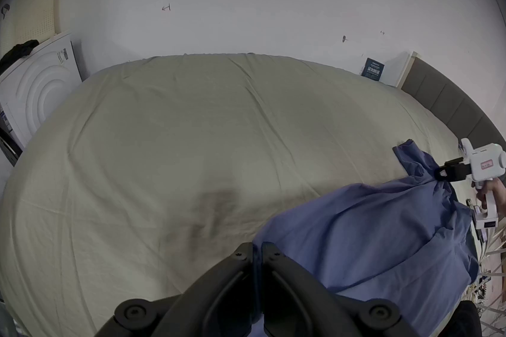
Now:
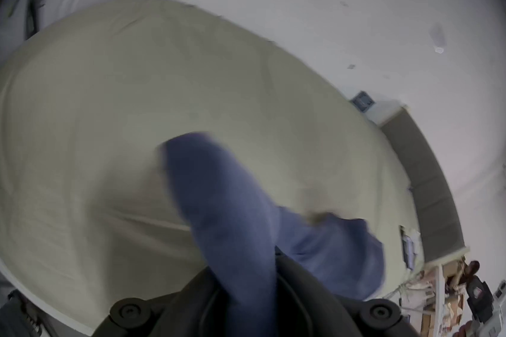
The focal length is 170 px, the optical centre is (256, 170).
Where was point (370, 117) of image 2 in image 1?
[387, 82]
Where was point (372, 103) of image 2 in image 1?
[381, 66]
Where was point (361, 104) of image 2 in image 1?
[372, 73]
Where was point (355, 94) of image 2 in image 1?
[363, 66]
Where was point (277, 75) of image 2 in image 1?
[276, 90]
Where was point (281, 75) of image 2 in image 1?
[280, 88]
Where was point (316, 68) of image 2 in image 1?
[312, 56]
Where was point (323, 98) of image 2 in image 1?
[337, 90]
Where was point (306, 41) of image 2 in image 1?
[288, 33]
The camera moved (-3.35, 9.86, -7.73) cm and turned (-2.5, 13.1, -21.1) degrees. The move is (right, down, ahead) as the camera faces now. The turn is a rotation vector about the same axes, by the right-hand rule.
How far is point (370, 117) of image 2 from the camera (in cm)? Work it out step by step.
Match in image 1: (387, 82)
Lens distortion: too large to triangulate
Depth by eye ≈ 118.9 cm
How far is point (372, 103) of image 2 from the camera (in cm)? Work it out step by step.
Match in image 1: (381, 66)
Lens distortion: too large to triangulate
Depth by eye ≈ 108.1 cm
